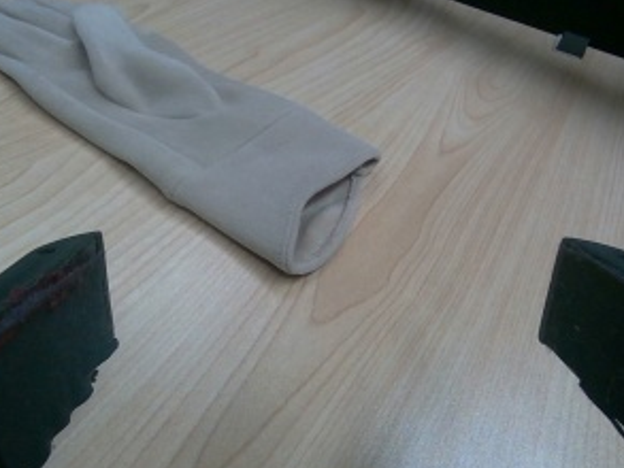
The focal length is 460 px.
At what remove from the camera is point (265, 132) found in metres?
0.210

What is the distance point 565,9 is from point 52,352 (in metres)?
0.470

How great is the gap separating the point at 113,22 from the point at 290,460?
22.6 centimetres

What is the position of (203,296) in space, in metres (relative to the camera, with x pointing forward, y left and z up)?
(0.152, 0.036, -0.021)

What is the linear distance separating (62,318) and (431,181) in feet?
0.588

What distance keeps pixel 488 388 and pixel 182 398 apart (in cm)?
9.4

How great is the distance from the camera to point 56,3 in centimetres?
25.5

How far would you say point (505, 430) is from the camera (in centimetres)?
13.8

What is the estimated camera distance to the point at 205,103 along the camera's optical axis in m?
0.221

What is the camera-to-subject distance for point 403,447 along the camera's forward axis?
12.9 centimetres

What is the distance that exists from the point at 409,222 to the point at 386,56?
0.161m

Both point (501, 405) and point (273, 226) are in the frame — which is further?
point (273, 226)

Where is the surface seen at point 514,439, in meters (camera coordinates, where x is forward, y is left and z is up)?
(0.137, -0.059, -0.060)

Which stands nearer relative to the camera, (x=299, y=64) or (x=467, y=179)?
(x=467, y=179)

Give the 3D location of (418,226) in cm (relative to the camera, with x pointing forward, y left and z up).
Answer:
(19.6, -4.4, 0.3)

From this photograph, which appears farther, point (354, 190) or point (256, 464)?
point (354, 190)

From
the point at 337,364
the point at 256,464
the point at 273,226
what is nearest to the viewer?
the point at 256,464

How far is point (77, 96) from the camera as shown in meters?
0.216

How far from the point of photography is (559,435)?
0.461 feet

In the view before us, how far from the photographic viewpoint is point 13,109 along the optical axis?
204 mm

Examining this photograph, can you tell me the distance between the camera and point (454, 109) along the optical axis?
274mm

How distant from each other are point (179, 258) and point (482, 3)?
391 mm

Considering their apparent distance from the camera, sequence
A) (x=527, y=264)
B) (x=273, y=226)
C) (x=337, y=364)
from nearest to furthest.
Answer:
(x=337, y=364) → (x=273, y=226) → (x=527, y=264)
